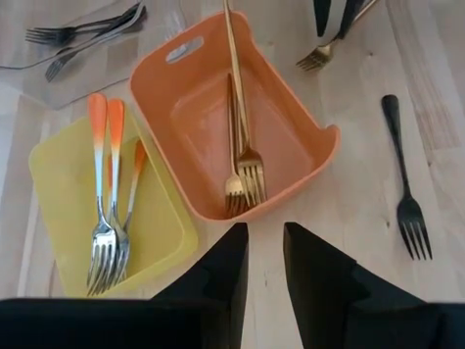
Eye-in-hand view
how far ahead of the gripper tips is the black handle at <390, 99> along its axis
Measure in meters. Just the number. 0.260
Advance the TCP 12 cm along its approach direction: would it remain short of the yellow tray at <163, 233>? yes
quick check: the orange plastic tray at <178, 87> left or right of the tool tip left
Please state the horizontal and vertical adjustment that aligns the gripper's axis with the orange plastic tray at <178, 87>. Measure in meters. left by 0.079, then up by 0.029
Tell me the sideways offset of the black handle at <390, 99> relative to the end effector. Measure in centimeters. right by 15.9
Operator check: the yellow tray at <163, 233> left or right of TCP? left
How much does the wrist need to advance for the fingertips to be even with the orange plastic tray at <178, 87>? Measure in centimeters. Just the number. 30.1
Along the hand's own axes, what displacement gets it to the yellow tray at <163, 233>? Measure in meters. left by 0.090, then down by 0.123, then forward by 0.217
